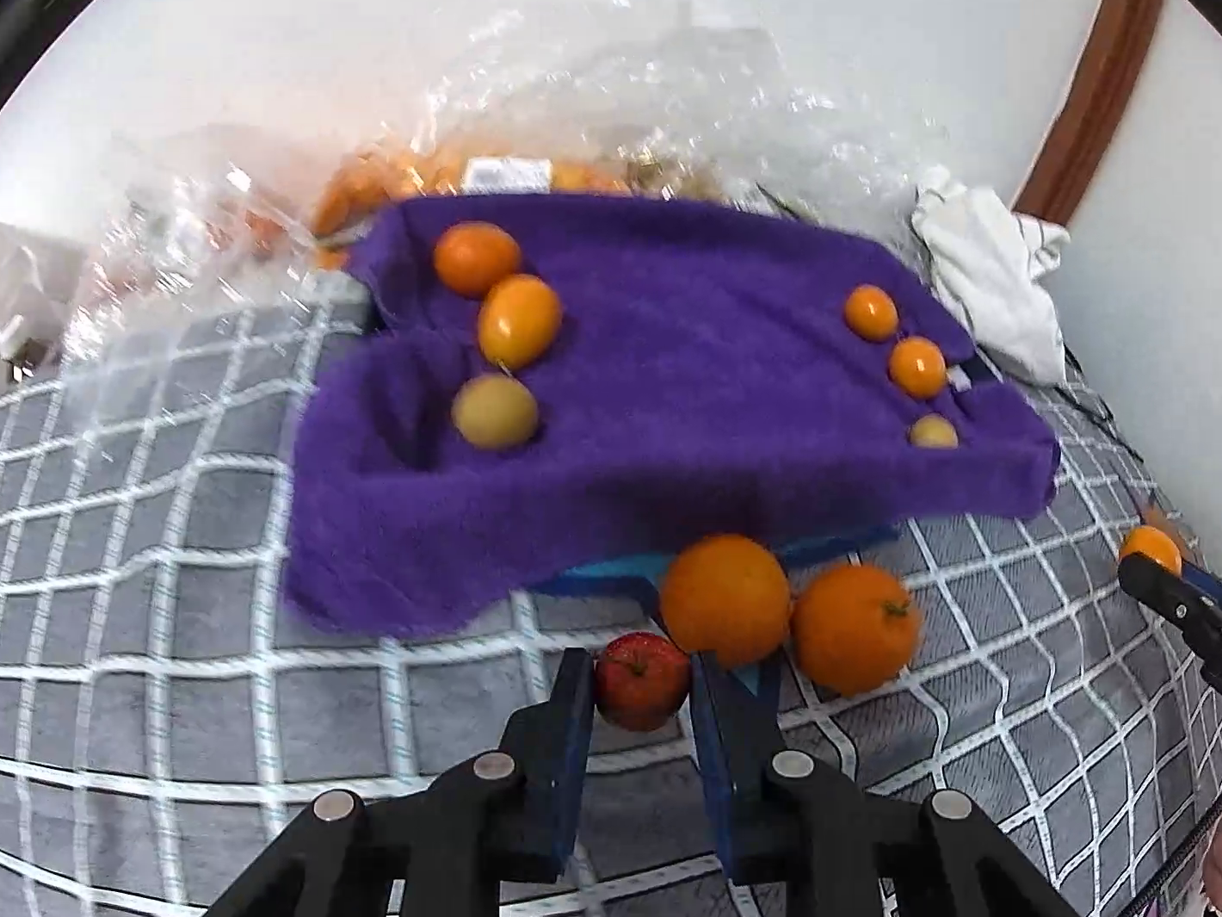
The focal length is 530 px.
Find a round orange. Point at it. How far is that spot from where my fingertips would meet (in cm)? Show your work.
Where the fingertips would meet: pixel (638, 666), depth ≈ 13.1 cm
Round orange: pixel (722, 595), depth ≈ 14.6 cm
Forward = object depth - fingertip depth = 14.6 - 13.1 = 1.5 cm
Right of the fingertips ≈ 2.3 cm
Down from the fingertips ≈ -1.6 cm
Straight-line distance = sqrt(forward^2 + right^2 + down^2) = sqrt(1.5^2 + 2.3^2 + (-1.6)^2) = 3.2 cm
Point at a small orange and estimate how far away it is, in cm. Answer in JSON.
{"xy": [917, 369], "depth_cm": 24.8}
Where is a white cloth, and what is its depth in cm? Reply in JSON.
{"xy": [990, 253], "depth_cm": 31.0}
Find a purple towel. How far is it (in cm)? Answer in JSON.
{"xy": [707, 393], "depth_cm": 22.5}
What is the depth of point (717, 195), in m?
0.309
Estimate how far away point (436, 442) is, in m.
0.177
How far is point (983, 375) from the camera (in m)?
0.263
